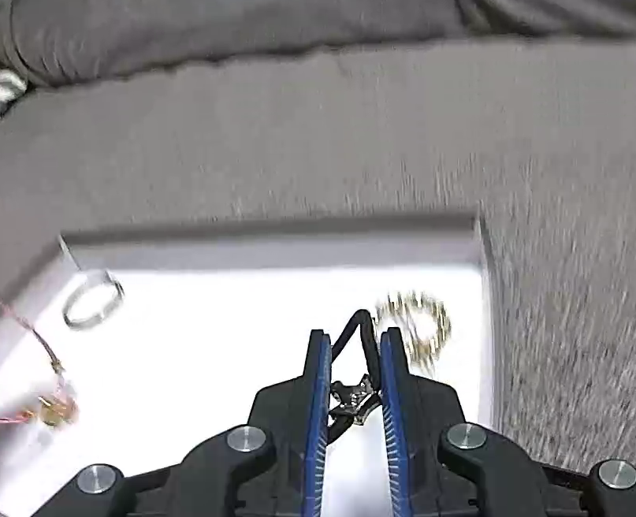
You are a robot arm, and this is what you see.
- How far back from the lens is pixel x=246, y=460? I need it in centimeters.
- 7.2 cm.
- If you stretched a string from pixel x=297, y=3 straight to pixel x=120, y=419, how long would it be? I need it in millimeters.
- 614 mm.
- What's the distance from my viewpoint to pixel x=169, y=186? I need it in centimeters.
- 41.0 cm.
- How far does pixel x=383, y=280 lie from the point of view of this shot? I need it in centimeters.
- 24.8 cm.
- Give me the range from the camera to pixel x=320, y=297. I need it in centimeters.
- 25.2 cm.
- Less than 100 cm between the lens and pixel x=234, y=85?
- Yes.
